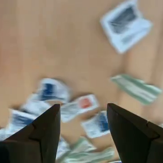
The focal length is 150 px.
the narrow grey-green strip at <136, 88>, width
2.7 centimetres.

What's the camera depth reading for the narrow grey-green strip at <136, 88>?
22.0 centimetres.

